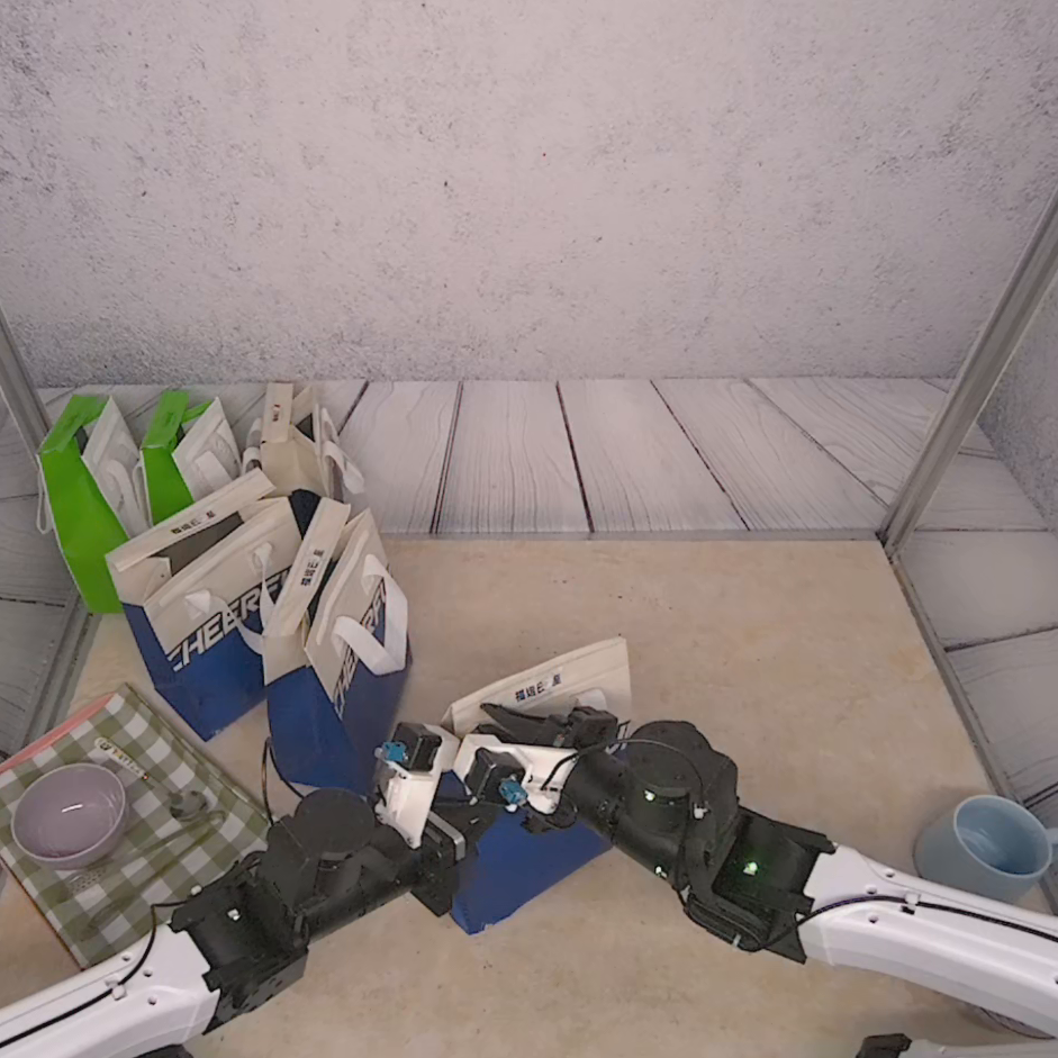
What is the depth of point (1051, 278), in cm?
94.0
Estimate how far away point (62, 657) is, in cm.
115.4
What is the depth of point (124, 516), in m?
1.021
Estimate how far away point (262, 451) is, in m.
0.974
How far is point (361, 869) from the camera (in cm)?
59.8
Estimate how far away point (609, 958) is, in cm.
85.4
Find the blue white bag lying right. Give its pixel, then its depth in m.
(336, 649), 0.840 m
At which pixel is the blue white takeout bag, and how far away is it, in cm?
(198, 591), 87.3 cm
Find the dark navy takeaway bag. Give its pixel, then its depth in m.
(296, 450), 0.997 m
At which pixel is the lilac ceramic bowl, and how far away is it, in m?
(73, 813), 0.929 m
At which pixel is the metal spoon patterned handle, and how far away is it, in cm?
(186, 804), 95.1 cm
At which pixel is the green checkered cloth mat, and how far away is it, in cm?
(124, 812), 88.9 cm
